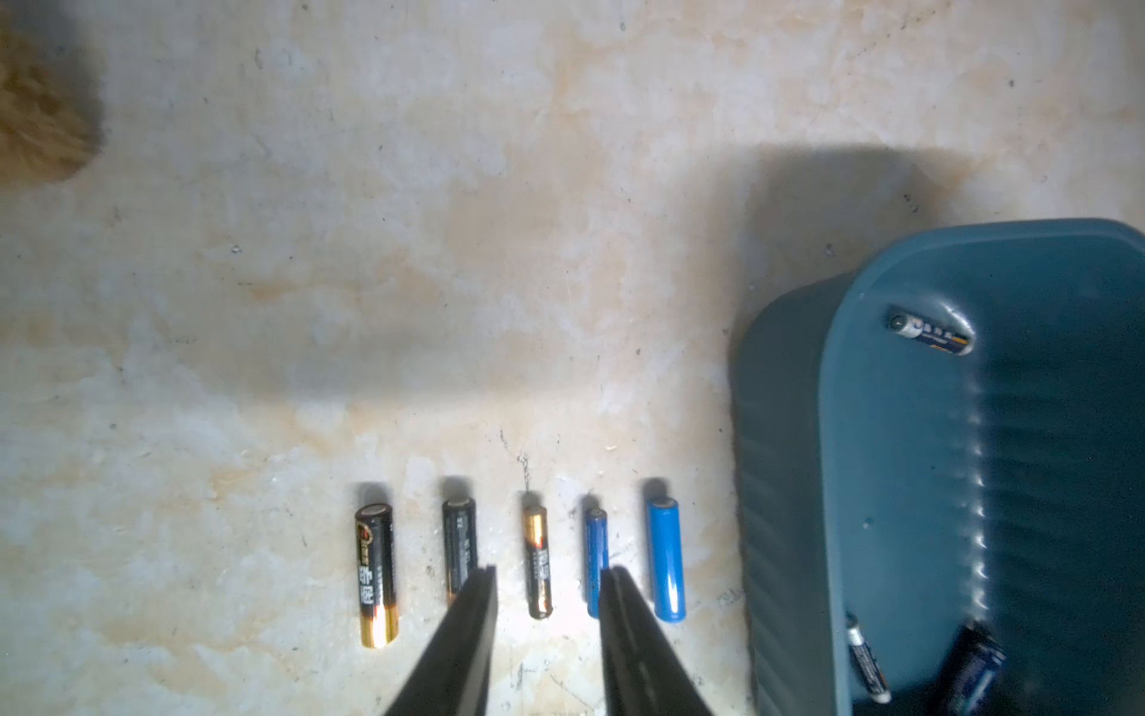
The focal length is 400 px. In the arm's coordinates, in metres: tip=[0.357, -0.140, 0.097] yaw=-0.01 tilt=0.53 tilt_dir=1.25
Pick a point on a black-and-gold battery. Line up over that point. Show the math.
Black-and-gold battery: pixel (376, 515)
Going straight down, the gripper lands at: (528, 488)
Error right in the image ≈ -0.060 m
Error up in the image ≈ -0.004 m
Image right, in the arm's axes = (cos(yaw), sin(yaw)) = (cos(-0.01), sin(-0.01)) = (1.000, -0.010)
Image up, in the arm's axes = (-sin(yaw), cos(yaw)) = (0.010, 1.000)
Move = error right × image right + error up × image up = -0.060 × (1.000, -0.010) + (-0.004) × (0.010, 1.000) = (-0.060, -0.003) m
Goal = tip + move = (0.357, -0.140) + (-0.060, -0.003) = (0.297, -0.143) m
Length of the move = √((-0.060)² + (-0.003)²) = 0.060 m
Lined up to begin with (within 0.02 m)? 0.060 ≥ 0.02, so no
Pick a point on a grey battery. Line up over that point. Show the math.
Grey battery: pixel (912, 326)
Going straight down, the gripper lands at: (528, 488)
Error right in the image ≈ 0.183 m
Error up in the image ≈ 0.068 m
Image right, in the arm's axes = (cos(yaw), sin(yaw)) = (cos(-0.01), sin(-0.01)) = (1.000, -0.010)
Image up, in the arm's axes = (-sin(yaw), cos(yaw)) = (0.010, 1.000)
Move = error right × image right + error up × image up = 0.183 × (1.000, -0.010) + 0.068 × (0.010, 1.000) = (0.184, 0.066) m
Goal = tip + move = (0.357, -0.140) + (0.184, 0.066) = (0.541, -0.074) m
Length of the move = √(0.184² + 0.066²) = 0.195 m
Lined up to begin with (within 0.02 m)? 0.195 ≥ 0.02, so no
